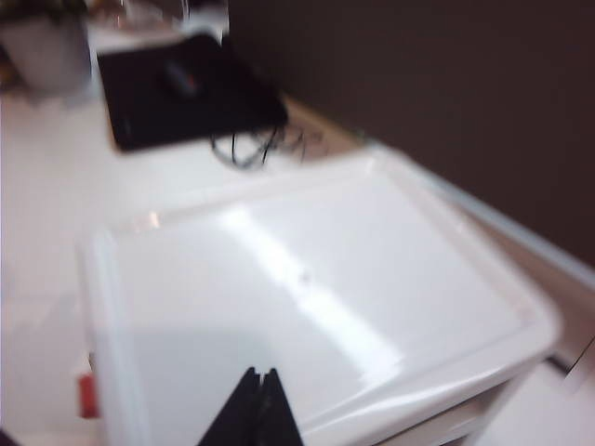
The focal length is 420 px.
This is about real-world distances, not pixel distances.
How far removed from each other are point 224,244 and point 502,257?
0.441 meters

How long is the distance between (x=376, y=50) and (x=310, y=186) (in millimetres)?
442

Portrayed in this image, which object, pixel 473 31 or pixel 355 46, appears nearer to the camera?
pixel 473 31

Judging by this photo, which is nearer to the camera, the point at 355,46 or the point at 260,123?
the point at 355,46

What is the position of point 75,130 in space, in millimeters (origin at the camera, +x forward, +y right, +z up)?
(700, -374, 150)

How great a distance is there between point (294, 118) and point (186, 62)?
0.883ft

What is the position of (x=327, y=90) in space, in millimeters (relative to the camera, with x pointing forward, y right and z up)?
(702, 41, 217)

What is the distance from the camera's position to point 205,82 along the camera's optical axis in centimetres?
79.7

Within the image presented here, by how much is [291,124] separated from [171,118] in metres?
0.201

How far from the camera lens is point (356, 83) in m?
0.645

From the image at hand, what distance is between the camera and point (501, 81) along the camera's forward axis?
0.472m

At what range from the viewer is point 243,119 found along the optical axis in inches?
28.30

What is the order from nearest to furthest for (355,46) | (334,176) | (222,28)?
(334,176) < (355,46) < (222,28)

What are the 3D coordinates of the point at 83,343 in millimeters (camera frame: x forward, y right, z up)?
(422, -218, -121)

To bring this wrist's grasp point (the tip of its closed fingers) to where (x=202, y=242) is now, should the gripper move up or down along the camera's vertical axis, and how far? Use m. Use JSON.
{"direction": "up", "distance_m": 0.028}

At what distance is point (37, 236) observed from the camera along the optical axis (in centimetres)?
52.4

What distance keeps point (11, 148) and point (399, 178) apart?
66.6cm

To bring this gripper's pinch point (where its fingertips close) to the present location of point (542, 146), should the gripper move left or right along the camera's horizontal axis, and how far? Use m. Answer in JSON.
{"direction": "right", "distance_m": 0.273}

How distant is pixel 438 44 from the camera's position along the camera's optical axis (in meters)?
0.511

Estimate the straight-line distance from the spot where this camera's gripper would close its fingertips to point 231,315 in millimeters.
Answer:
75

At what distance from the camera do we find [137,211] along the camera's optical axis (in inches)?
22.22

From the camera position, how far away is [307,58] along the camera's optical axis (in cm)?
70.5

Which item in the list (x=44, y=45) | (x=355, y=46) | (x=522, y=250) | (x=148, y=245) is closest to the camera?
(x=148, y=245)

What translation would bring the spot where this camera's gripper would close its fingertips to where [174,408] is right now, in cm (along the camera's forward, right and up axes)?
(5.1, -3.5, -2.7)

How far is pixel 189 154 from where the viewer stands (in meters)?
0.664

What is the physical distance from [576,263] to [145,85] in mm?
734

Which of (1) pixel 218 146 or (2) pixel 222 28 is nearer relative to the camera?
(1) pixel 218 146
